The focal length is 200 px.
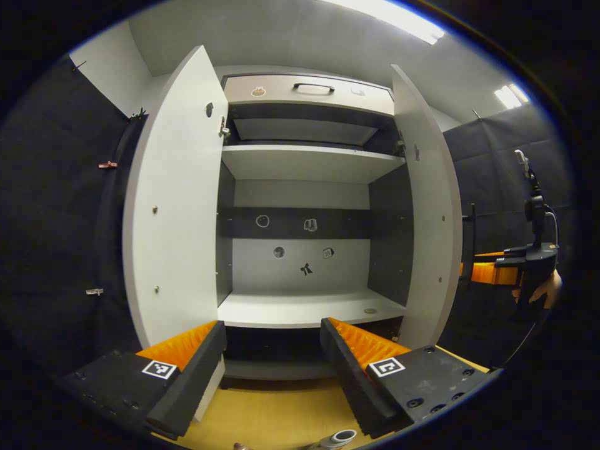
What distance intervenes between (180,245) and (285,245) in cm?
46.0

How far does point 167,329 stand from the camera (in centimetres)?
17.5

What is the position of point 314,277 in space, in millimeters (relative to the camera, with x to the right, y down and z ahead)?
(54, 212, 688)

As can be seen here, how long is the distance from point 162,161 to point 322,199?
584 millimetres

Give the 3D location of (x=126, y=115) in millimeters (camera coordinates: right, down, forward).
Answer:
(-1047, -815, 706)

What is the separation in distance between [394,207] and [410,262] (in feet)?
0.64

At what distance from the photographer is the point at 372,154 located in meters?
0.48

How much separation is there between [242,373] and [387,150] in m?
0.85

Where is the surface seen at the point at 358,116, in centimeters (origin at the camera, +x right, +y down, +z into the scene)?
(19.2, -37.4, 51.4)

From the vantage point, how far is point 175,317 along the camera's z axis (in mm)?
204

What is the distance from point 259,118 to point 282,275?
0.60 m

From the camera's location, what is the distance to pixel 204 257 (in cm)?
33.2

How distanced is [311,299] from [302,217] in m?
0.32

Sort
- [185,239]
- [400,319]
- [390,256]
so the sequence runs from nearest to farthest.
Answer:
1. [185,239]
2. [400,319]
3. [390,256]

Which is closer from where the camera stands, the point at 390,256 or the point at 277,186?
the point at 390,256

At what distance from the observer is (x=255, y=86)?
1.460 ft

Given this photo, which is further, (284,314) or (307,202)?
(307,202)

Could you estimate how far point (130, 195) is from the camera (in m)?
0.14

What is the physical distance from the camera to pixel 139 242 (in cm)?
15.0

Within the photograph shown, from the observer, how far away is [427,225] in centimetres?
39.5

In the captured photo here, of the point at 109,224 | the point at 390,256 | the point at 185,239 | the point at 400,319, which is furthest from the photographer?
the point at 109,224

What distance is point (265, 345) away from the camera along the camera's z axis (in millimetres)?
547

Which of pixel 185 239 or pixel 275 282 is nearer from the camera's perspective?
pixel 185 239
